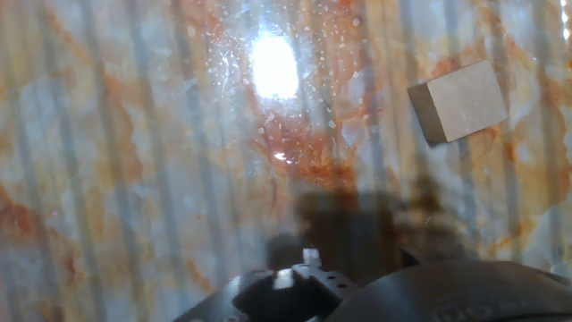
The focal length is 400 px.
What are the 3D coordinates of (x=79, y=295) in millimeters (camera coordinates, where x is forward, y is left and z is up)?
(435, 228, -142)

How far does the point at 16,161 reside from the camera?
42.1cm

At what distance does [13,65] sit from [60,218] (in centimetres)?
16.3

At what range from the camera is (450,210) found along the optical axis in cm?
43.4

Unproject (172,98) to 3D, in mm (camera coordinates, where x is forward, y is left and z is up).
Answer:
(417, 123, 66)

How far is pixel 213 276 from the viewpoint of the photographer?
436 millimetres

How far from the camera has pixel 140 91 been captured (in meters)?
0.416

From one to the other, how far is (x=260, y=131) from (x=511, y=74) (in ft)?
0.875

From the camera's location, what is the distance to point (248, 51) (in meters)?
0.414

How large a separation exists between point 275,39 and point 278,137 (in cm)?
9.9

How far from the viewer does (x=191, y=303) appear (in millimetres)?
439

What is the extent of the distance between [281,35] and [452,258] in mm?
298

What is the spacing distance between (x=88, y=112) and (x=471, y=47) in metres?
0.398

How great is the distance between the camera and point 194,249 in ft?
1.419

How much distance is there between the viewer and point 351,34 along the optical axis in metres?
0.413

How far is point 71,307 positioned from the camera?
436mm

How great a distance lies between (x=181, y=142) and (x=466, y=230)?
317 mm

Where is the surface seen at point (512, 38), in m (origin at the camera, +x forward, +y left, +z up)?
(0.417, -0.227, 0.127)
